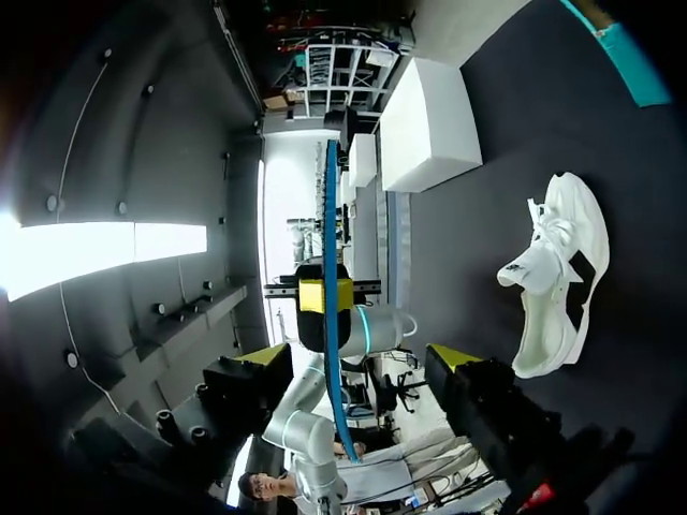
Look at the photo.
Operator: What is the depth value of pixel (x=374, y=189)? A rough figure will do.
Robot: Estimated at 152 cm.
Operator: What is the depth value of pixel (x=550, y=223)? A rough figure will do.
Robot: Estimated at 20 cm.
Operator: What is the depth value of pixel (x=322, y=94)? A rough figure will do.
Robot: Estimated at 361 cm.
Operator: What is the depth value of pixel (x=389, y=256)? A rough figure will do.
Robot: Estimated at 130 cm.
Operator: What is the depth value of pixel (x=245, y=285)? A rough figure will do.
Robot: Estimated at 444 cm.
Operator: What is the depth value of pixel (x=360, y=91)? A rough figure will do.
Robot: Estimated at 359 cm.
